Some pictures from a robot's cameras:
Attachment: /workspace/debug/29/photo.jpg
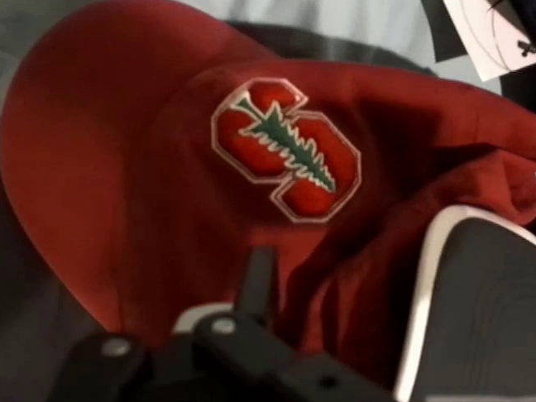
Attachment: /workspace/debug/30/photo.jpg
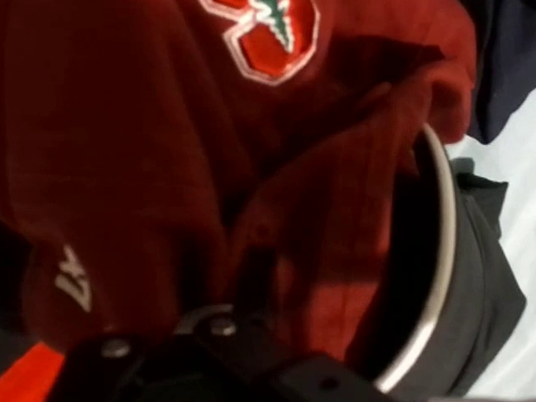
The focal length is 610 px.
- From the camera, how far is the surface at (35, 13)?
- I'd estimate 5.4 in.
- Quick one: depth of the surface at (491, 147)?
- About 13.0 in from the camera.
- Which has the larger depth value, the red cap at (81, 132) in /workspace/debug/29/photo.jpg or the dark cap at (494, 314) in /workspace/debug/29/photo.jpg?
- That would be the red cap.
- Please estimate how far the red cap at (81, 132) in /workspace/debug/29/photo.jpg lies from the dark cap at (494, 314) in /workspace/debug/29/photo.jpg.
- My estimate is 6.3 in.
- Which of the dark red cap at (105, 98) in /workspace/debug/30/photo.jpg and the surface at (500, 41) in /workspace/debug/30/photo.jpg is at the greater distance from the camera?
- The surface at (500, 41) in /workspace/debug/30/photo.jpg.
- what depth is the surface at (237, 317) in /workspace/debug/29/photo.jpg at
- That's 4.7 in.
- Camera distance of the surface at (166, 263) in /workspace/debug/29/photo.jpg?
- Its depth is about 8.0 in.
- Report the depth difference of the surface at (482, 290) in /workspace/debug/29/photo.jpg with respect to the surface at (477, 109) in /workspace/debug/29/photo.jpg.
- Estimated -1.3 in.
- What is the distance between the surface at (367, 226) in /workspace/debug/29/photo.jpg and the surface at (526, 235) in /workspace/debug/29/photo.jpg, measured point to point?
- approx 2.5 in
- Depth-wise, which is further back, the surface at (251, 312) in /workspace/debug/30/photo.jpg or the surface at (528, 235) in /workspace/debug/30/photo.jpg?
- Farther: the surface at (528, 235) in /workspace/debug/30/photo.jpg
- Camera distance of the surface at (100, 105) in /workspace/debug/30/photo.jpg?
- The camera is 5.4 in from the surface at (100, 105) in /workspace/debug/30/photo.jpg.
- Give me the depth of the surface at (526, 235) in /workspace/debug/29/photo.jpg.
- Its depth is about 8.7 in.
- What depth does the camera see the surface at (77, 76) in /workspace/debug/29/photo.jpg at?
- It's roughly 9.3 in from the lens.
